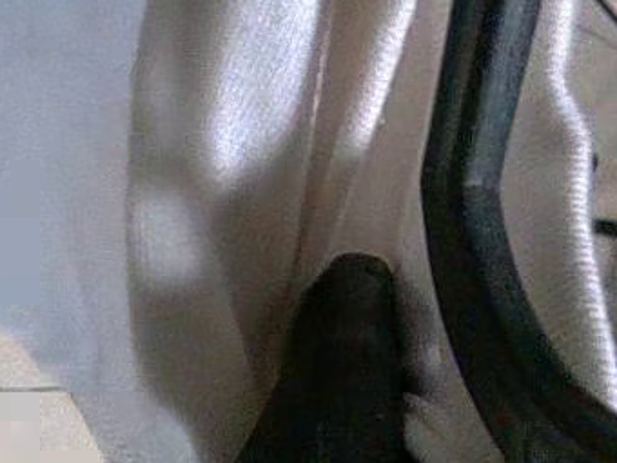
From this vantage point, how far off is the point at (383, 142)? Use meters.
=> ~0.083 m
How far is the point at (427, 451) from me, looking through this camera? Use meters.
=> ~0.064 m
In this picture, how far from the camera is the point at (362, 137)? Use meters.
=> ~0.083 m
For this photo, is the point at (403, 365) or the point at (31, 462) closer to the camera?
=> the point at (403, 365)
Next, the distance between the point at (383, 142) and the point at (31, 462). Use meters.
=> ~0.727 m
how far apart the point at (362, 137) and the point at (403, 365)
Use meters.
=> ~0.027 m
